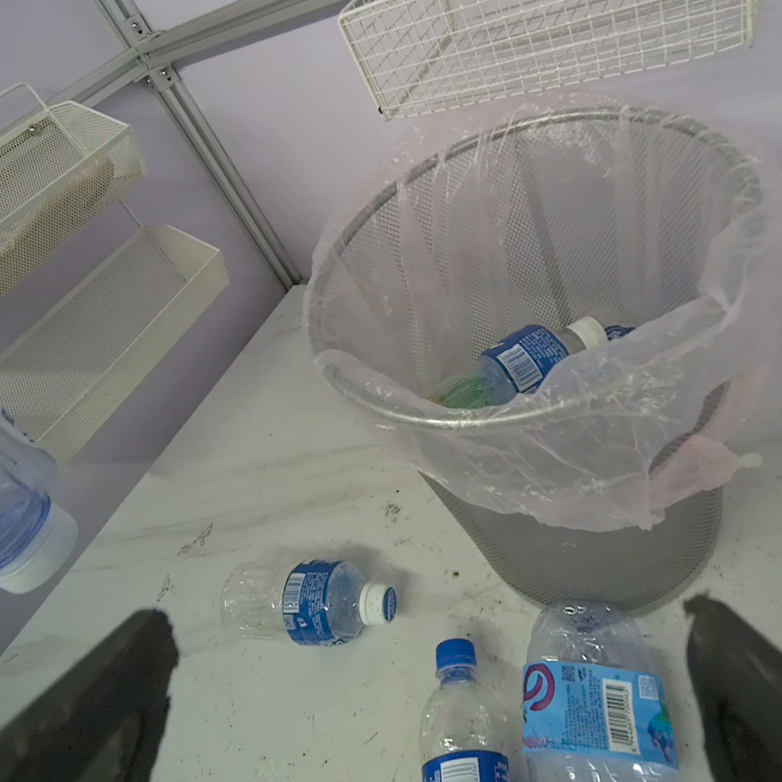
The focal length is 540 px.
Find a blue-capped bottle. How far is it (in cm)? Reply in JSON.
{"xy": [465, 773], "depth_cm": 33.6}
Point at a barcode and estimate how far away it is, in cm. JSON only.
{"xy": [615, 690], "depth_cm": 35.0}
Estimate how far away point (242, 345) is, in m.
0.942
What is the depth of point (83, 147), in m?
0.667
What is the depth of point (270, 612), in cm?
47.4
